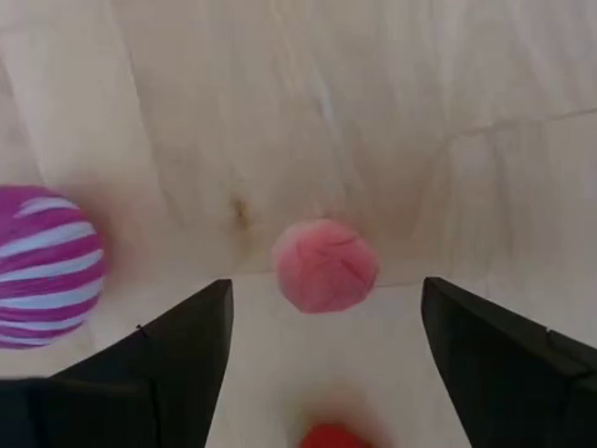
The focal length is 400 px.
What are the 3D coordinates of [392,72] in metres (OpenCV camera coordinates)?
(0.027, -0.043, 0.117)

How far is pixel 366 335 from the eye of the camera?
138mm

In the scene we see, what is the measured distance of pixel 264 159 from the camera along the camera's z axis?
129mm

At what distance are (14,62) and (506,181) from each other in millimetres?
166

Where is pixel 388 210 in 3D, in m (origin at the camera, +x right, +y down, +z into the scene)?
(0.028, -0.004, 0.126)

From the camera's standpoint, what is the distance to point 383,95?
0.119 meters

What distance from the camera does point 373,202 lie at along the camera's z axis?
4.98 inches

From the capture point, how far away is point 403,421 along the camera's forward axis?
14.4 cm

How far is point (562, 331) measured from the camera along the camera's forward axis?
0.415 ft

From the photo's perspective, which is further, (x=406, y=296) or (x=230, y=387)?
(x=230, y=387)

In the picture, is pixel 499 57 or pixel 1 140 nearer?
pixel 499 57

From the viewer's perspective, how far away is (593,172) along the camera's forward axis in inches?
4.49

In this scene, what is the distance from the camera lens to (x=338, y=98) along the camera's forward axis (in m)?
0.121

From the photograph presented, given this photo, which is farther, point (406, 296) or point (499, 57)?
point (406, 296)

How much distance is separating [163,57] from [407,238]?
0.096 m

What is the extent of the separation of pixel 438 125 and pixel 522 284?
56 millimetres

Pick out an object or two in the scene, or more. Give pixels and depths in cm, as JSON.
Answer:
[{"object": "pink ball", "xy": [322, 265], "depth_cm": 11.4}]

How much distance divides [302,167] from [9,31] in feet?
0.364
